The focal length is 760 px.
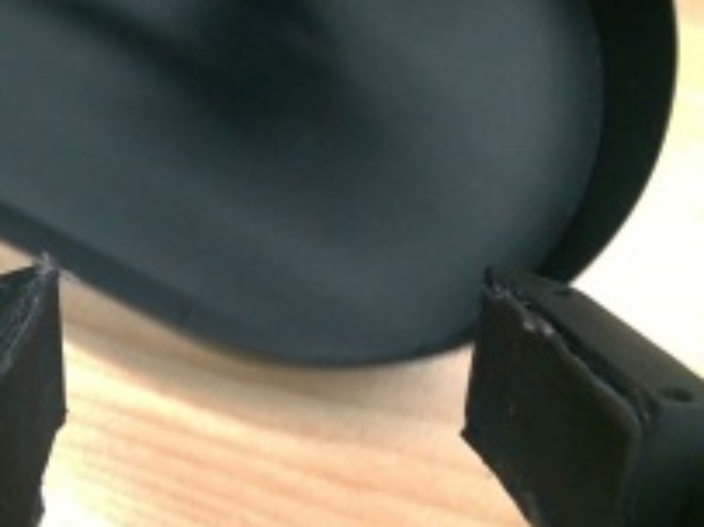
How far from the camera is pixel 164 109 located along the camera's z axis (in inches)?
7.48

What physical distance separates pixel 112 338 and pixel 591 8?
0.150 m

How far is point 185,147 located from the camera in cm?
19.0

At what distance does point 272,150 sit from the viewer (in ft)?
0.637

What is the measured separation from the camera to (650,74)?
0.191 m

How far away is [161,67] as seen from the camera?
19.1 centimetres

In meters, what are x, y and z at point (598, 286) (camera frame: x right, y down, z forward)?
(0.061, 0.006, 0.208)

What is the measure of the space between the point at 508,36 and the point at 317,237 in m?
0.075

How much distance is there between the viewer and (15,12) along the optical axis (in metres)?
0.186

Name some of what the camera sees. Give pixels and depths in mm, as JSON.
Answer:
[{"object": "tray", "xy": [168, 175], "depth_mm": 188}]

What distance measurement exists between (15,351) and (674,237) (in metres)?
0.181

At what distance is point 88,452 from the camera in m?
0.174

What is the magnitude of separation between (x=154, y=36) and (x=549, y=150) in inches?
4.19

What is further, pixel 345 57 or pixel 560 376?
pixel 345 57

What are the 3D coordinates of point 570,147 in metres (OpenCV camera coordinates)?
(0.055, -0.030, 0.210)

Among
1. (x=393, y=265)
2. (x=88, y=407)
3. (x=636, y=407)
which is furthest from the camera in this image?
(x=393, y=265)

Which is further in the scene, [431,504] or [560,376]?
[431,504]

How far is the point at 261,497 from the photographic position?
180 millimetres
